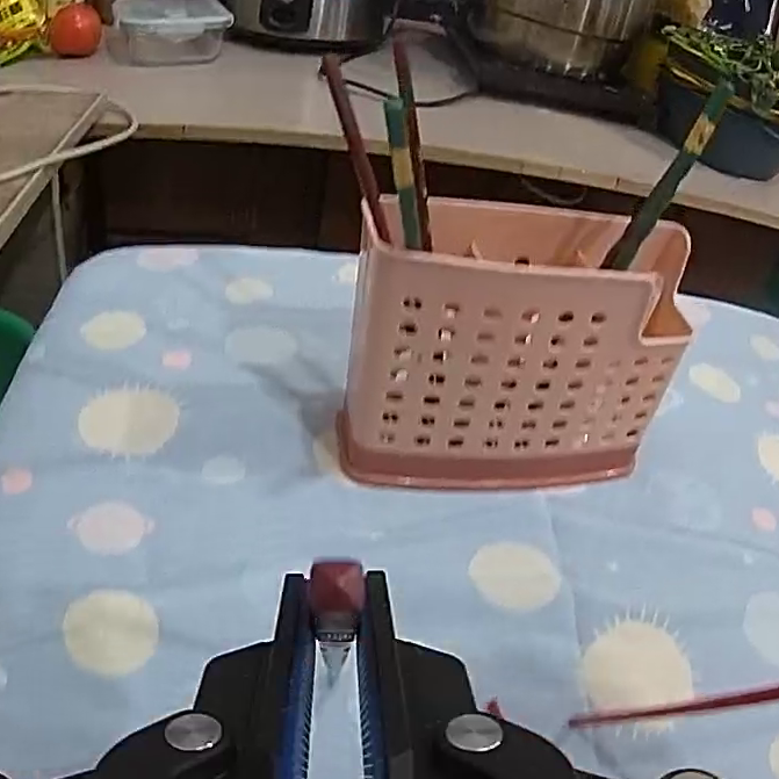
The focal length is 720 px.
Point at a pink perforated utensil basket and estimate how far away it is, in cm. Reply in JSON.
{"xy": [503, 363], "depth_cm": 34.6}
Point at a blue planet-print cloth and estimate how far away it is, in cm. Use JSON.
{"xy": [154, 474], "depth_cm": 38.6}
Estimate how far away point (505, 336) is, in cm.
33.4
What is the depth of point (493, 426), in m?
0.376
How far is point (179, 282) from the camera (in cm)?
53.0
